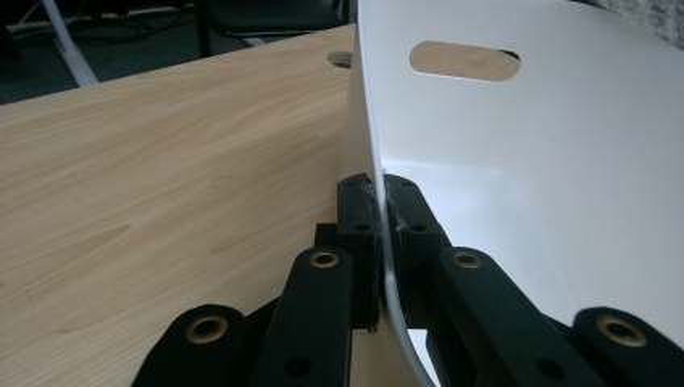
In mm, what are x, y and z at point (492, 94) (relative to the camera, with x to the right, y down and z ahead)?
(118, -78, 273)

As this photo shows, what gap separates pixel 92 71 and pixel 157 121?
143.5 centimetres

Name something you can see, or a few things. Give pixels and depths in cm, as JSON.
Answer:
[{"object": "thin white wall", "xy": [384, 213], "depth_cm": 9.0}]

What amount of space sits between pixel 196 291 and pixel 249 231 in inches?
2.16

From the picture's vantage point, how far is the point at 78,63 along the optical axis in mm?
1387

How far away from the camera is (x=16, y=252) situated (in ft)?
0.730

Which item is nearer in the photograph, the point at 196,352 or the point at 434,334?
the point at 196,352

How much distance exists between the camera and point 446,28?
0.241m

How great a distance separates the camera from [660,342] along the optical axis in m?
0.053

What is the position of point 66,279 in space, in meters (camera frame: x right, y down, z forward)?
(-0.169, 0.053, 0.214)

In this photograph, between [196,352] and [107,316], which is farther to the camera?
[107,316]

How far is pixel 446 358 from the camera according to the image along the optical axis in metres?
0.068

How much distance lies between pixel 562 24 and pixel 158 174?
1.048 ft

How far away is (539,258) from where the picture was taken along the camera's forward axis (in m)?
0.253

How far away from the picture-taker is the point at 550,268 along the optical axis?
0.248m

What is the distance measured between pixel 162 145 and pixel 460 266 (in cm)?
30.4

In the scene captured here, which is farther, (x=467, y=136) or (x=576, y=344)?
(x=467, y=136)

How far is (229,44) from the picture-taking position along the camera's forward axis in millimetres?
1692
